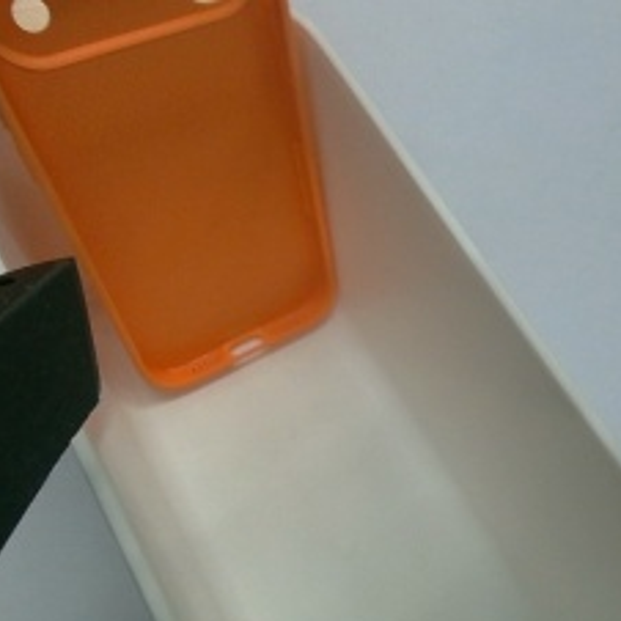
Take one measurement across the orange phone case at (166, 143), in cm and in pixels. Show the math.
True span ≈ 7.4 cm
Edge pixels: (56, 202), (302, 72)
Span in the image = √((302 − 56)² + (202 − 72)²) = 278 px
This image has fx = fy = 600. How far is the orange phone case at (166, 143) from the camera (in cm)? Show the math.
Distance from the camera = focal length × true span / span in the image = 600 × 7.4 / 278 = 16.0 cm
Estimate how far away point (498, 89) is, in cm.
29.0
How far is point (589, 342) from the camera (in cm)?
24.2
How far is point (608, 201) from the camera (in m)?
0.272
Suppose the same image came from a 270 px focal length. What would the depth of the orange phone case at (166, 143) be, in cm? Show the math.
Distance from the camera = focal length × true span / span in the image = 270 × 7.4 / 278 = 7.2 cm
